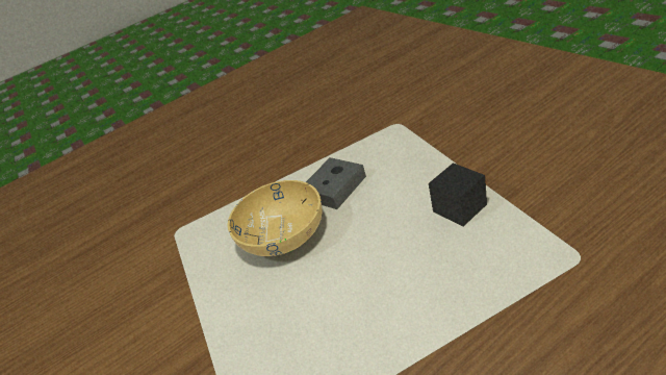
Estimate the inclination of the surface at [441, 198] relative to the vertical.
0 degrees
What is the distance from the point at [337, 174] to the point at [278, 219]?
3.5 inches
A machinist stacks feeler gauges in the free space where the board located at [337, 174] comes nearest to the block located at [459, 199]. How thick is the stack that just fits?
4.2 inches
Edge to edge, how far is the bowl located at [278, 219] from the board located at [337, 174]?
0.4 inches
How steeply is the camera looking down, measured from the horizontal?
37 degrees
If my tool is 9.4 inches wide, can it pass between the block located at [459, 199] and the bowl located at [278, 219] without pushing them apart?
no
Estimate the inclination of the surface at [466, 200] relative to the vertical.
1 degree
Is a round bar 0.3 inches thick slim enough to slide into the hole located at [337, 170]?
yes
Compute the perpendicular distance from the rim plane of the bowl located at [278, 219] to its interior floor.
1.3 inches
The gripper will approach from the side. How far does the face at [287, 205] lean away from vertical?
51 degrees
